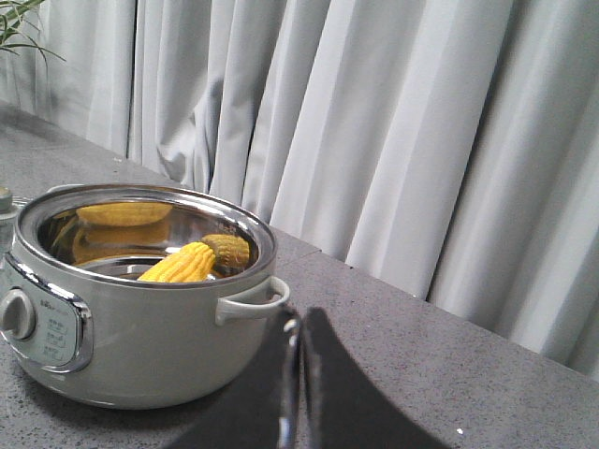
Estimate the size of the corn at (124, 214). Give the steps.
Real span: about 9.9 cm
Edges: (77, 214), (168, 214)
Apparent span = 168 - 77 = 91 px
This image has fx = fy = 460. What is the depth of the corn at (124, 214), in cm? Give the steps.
Depth = focal length * real span / apparent span = 460 * 9.9 / 91 = 50.0 cm
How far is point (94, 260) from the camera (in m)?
0.514
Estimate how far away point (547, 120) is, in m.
0.618
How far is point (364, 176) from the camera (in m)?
0.786
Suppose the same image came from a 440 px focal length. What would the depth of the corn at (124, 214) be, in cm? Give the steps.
Depth = focal length * real span / apparent span = 440 * 9.9 / 91 = 47.9 cm
